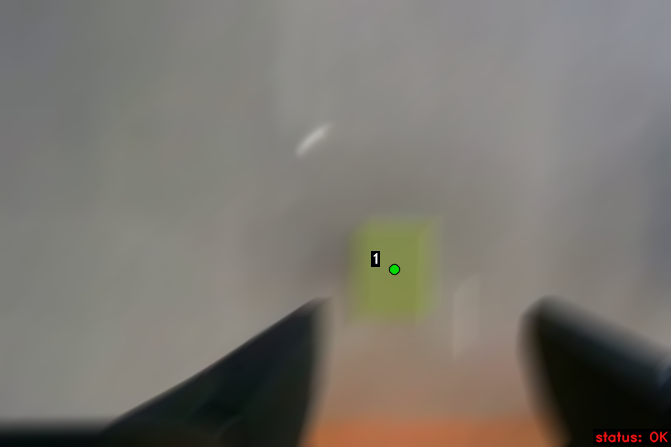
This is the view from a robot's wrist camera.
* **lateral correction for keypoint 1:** left by 0.010 m
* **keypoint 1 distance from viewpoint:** 0.182 m
